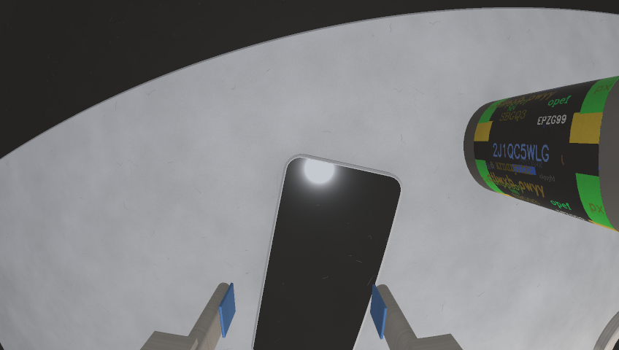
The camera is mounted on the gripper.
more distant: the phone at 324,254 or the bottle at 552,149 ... the phone
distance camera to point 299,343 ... 7.7 in
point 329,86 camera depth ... 7.3 in
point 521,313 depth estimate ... 7.8 in
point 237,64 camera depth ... 7.3 in
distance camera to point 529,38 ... 6.9 in
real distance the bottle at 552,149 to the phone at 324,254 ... 5.7 in
